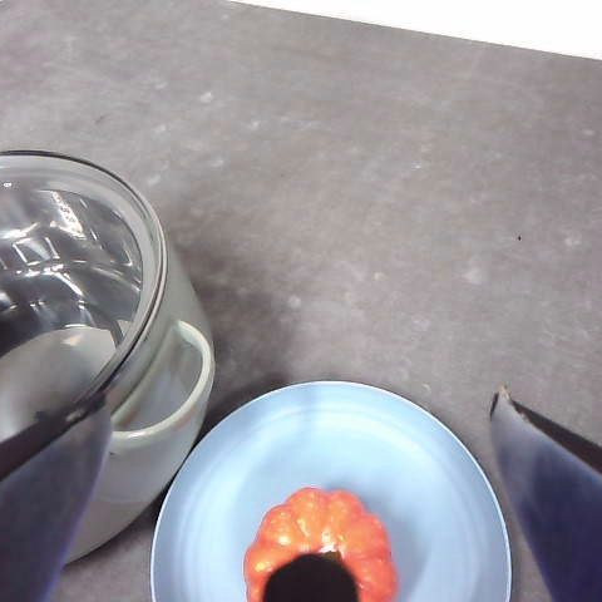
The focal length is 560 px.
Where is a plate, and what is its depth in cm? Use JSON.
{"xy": [429, 489], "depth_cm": 35.0}
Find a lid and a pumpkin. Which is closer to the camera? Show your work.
Lid: at (28, 276), depth ~ 41.1 cm
Pumpkin: at (316, 533), depth ~ 28.9 cm
Compare the depths: 28.9 < 41.1
Closer: pumpkin
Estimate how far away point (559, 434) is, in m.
0.11
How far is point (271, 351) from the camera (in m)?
0.42
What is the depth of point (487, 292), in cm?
43.8
